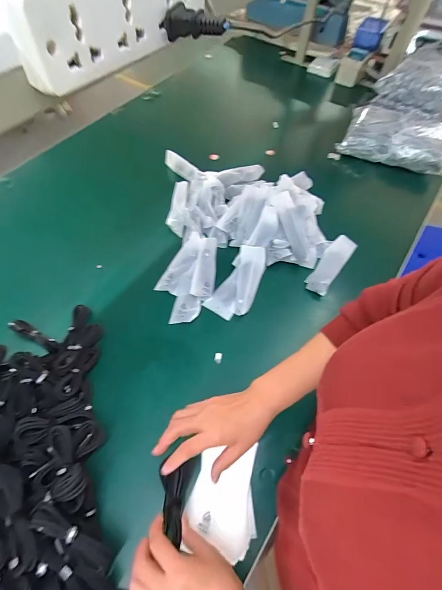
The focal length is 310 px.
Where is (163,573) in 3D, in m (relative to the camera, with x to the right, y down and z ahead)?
(-0.063, 0.304, 0.325)

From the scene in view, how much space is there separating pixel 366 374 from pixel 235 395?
0.702 feet

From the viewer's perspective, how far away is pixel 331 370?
0.290 m

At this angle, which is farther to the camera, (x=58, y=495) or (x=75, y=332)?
(x=75, y=332)

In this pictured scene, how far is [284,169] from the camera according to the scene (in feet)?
4.281

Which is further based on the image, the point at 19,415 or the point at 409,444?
the point at 19,415

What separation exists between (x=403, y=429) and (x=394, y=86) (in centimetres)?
123.4

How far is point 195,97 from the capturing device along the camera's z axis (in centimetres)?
120.1

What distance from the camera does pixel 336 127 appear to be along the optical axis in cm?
118.9

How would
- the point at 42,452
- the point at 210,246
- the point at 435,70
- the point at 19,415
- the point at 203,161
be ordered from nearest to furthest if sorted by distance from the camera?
the point at 42,452 < the point at 19,415 < the point at 210,246 < the point at 435,70 < the point at 203,161

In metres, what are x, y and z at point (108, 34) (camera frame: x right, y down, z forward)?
(-0.078, -0.178, 0.211)

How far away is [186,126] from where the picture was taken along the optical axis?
131.2 cm

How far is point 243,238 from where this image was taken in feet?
2.368

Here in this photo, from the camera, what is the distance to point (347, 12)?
1.326 meters

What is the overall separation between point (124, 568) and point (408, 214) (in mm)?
1228

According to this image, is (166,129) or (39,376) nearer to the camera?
(39,376)

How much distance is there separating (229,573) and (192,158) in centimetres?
153.8

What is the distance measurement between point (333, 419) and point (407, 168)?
97.6cm

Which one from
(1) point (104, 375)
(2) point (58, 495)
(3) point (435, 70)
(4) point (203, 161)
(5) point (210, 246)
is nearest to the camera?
(2) point (58, 495)

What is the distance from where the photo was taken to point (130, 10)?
21.6 cm

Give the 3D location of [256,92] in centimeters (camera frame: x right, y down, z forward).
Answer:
(13.5, -80.2, 125.0)

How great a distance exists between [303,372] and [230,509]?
0.788ft

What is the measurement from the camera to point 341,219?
117.8cm
